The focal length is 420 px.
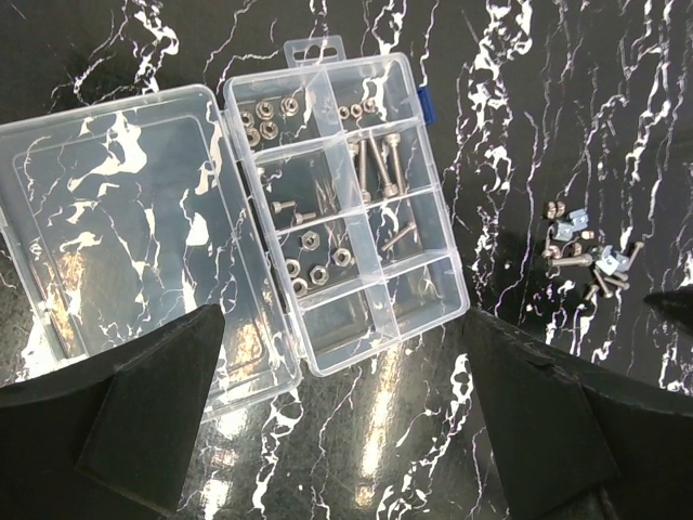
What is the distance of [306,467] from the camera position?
1.045ft

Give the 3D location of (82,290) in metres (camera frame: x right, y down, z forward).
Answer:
(-0.164, 0.017, 0.258)

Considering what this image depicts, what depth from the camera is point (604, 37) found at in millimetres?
435

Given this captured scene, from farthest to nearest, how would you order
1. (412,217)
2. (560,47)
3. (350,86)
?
1. (560,47)
2. (412,217)
3. (350,86)

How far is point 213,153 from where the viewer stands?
11.27 inches

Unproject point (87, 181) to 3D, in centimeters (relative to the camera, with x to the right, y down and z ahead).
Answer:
(-16.1, -5.1, 25.8)

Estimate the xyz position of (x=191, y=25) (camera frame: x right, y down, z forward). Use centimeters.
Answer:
(-10.5, -15.9, 27.9)

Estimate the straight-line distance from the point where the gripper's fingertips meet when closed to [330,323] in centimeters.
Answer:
17.6

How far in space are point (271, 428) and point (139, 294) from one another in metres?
0.13

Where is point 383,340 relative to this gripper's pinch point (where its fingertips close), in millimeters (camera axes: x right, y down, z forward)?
(28, 38, 165)

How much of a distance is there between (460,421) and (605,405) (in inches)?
13.00

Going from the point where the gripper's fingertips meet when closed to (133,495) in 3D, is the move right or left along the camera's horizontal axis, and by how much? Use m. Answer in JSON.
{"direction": "left", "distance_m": 0.043}

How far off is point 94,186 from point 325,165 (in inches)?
6.05

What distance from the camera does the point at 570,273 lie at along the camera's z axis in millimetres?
422

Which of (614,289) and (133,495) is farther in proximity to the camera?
(614,289)

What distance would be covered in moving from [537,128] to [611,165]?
10.9cm

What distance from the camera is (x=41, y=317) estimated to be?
0.25 metres

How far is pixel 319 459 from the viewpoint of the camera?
1.057 ft

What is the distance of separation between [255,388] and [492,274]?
0.23 metres

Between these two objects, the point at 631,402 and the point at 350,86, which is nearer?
the point at 631,402

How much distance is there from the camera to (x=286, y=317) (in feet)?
1.00

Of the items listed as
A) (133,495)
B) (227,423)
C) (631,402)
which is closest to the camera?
(631,402)

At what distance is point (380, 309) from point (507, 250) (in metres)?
0.15

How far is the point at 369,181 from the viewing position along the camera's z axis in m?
0.33

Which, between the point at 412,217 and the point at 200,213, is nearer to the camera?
the point at 200,213

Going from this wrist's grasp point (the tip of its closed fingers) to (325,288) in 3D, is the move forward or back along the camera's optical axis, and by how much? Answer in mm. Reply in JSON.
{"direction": "forward", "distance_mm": 168}

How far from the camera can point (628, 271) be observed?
1.500ft
